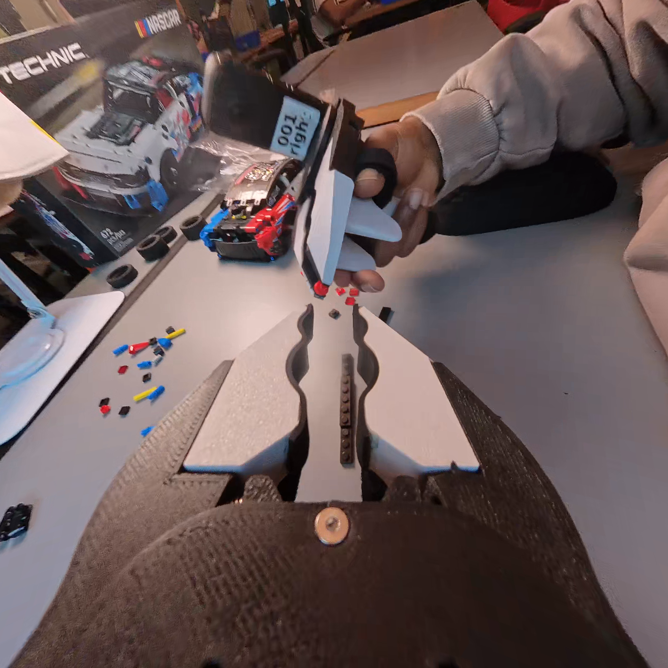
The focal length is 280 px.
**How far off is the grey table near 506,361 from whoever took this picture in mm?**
205

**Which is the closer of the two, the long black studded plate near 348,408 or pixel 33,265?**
long black studded plate near 348,408

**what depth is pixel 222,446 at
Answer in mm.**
68

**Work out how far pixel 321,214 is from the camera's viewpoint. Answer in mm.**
153

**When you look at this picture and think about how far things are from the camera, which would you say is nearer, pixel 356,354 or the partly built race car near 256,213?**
pixel 356,354

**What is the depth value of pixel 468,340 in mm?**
224

